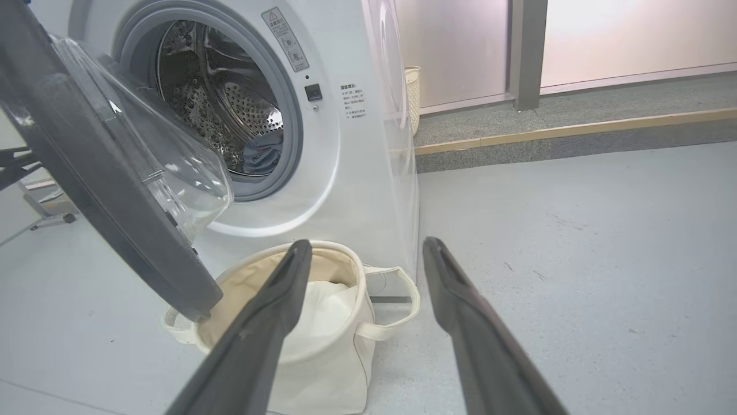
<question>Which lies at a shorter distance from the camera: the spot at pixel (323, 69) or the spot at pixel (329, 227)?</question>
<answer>the spot at pixel (323, 69)</answer>
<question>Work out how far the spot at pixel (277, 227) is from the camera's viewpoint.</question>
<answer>It's roughly 23.7 inches from the lens.</answer>
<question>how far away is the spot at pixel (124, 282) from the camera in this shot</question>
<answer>It's 40.1 inches away.</answer>
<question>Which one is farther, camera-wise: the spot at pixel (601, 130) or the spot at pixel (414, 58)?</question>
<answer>The spot at pixel (414, 58) is more distant.</answer>
